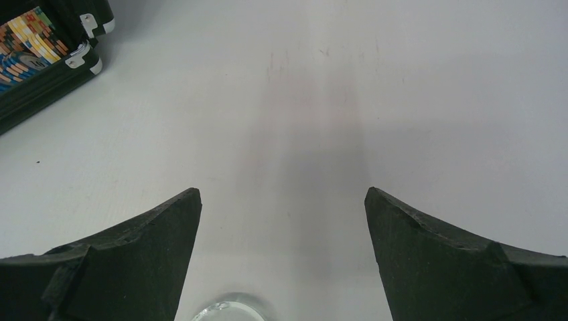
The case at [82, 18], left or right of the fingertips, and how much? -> Left: 7.2 inches.
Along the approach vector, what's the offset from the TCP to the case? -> 7.2 inches.
